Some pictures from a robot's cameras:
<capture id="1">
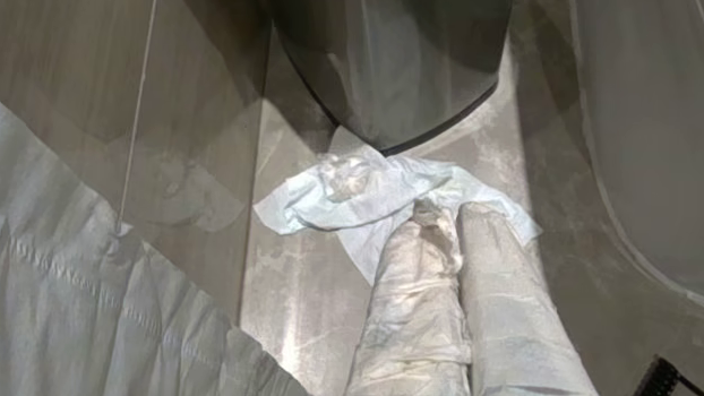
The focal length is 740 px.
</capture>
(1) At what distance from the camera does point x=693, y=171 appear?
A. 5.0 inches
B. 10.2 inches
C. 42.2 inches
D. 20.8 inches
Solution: D
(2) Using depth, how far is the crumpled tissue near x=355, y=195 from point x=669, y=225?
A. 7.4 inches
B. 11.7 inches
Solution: B
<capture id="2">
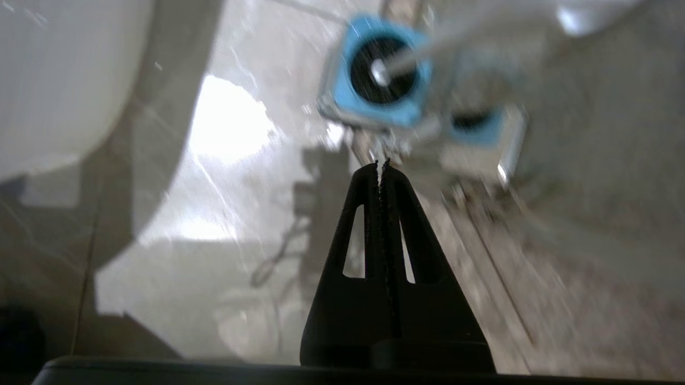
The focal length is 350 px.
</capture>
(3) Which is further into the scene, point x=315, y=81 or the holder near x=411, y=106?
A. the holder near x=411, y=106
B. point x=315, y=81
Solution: B
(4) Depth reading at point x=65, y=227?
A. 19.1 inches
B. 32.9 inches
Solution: A
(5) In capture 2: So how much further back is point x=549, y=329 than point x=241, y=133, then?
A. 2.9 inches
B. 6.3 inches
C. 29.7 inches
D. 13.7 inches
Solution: B
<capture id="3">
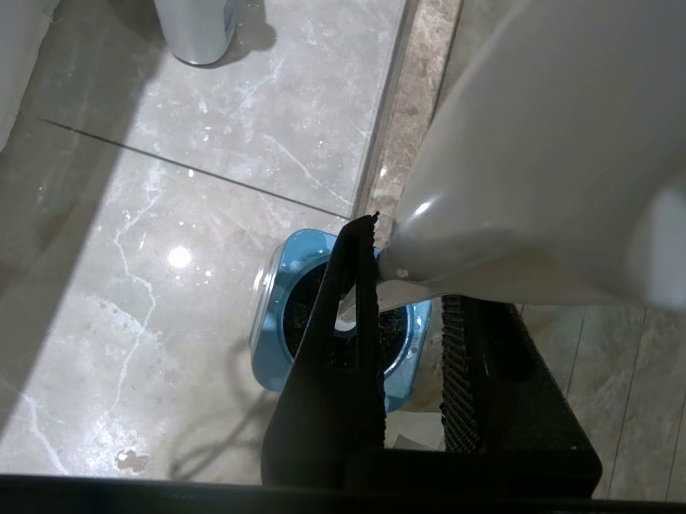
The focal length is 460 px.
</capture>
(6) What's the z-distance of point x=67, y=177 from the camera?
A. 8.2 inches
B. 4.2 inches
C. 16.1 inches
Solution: C
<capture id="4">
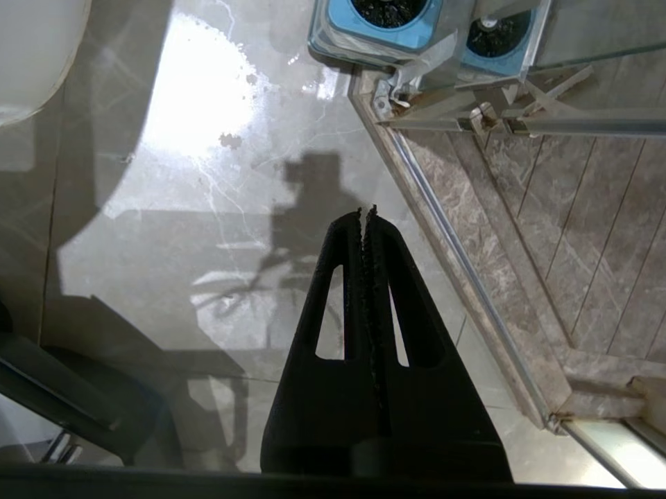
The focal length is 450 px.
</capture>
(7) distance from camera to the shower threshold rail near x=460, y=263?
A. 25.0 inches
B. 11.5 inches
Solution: A
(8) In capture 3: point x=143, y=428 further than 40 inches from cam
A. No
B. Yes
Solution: A
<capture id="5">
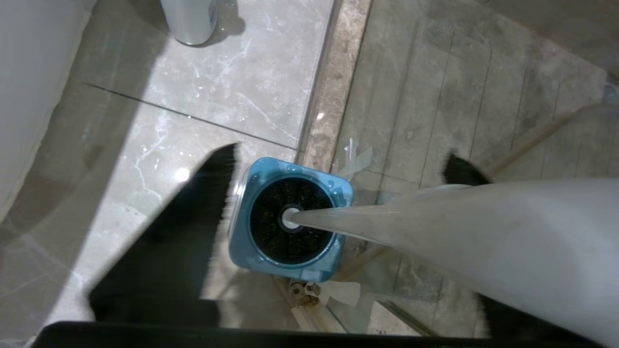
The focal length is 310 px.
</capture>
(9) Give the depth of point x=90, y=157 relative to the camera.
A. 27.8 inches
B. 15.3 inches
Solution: B
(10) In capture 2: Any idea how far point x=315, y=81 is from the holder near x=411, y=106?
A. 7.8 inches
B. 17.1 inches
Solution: A
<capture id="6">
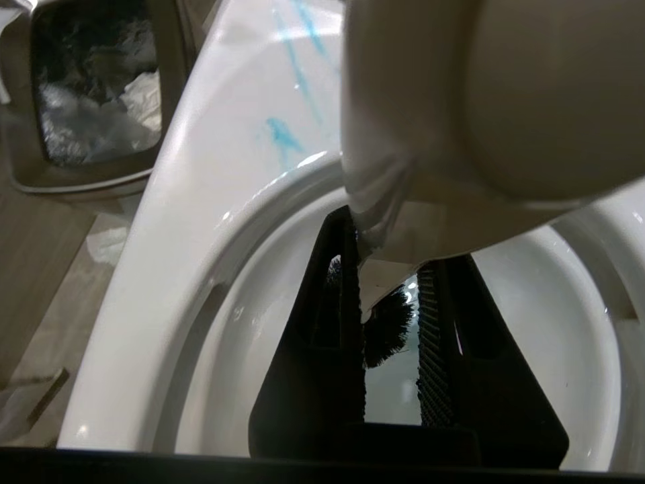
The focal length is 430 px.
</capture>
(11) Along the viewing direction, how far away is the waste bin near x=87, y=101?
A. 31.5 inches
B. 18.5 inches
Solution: B
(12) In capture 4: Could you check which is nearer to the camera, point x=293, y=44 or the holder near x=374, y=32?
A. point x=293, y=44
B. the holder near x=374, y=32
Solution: B
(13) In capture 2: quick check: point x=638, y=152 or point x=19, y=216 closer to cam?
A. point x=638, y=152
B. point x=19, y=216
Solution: B
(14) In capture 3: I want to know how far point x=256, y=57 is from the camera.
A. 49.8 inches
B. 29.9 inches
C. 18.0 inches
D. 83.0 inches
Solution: C
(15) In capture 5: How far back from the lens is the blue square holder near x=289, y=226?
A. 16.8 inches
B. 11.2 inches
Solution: B
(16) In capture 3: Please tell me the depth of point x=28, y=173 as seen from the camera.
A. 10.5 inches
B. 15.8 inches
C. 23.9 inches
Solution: B
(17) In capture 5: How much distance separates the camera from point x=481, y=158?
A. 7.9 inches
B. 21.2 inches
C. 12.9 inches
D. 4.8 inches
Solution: B
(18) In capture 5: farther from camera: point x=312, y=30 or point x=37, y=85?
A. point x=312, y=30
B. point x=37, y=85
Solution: A
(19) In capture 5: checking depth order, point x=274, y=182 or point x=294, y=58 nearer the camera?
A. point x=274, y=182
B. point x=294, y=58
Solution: A
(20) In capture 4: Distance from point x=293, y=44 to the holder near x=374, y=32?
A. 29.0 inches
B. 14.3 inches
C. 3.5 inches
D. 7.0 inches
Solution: D
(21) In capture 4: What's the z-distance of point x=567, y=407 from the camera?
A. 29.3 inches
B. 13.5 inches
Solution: A
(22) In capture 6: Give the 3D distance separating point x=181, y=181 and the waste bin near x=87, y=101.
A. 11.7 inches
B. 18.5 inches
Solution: A
